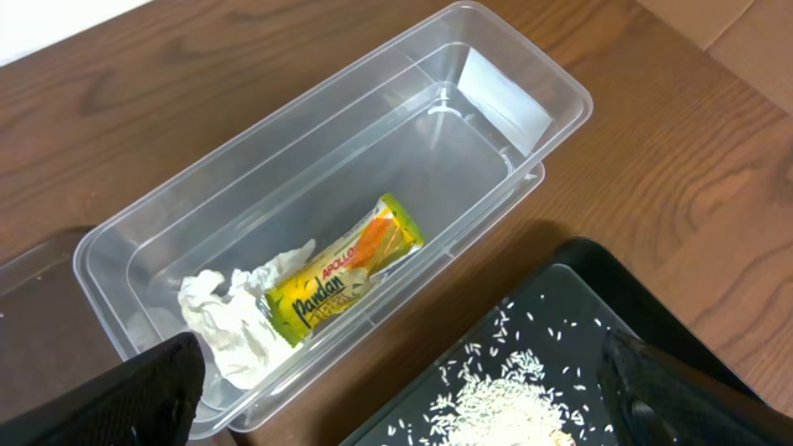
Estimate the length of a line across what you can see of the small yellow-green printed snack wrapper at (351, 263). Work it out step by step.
Actual size ≈ 13.3 cm
Edges: (274, 327), (409, 216)
Apparent size = sqrt((409 - 274)^2 + (327 - 216)^2) = 175 px
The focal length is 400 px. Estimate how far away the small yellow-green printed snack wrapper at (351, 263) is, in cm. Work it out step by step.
Distance = focal length * actual size / apparent size = 400 * 13.3 / 175 = 30.4 cm
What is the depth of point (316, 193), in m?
0.350
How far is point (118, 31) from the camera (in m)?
0.412
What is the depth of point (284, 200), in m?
0.342
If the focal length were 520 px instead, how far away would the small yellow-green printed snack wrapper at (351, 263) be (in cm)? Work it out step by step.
Distance = focal length * actual size / apparent size = 520 * 13.3 / 175 = 39.5 cm
